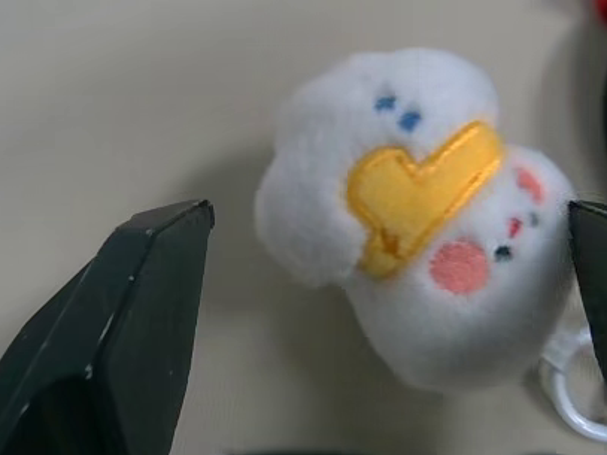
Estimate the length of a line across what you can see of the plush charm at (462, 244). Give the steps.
Real size ≈ 6.1 cm
Endpoints: (298, 90), (551, 328)
Apparent size = sqrt((551 - 298)^2 + (328 - 90)^2) = 347 px
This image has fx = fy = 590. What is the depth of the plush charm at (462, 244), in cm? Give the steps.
Distance = focal length * real size / apparent size = 590 * 6.1 / 347 = 10.4 cm
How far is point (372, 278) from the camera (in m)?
0.101
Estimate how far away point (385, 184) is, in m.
0.099
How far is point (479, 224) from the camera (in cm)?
10.0
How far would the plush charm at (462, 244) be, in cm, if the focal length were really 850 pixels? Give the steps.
Distance = focal length * real size / apparent size = 850 * 6.1 / 347 = 14.9 cm
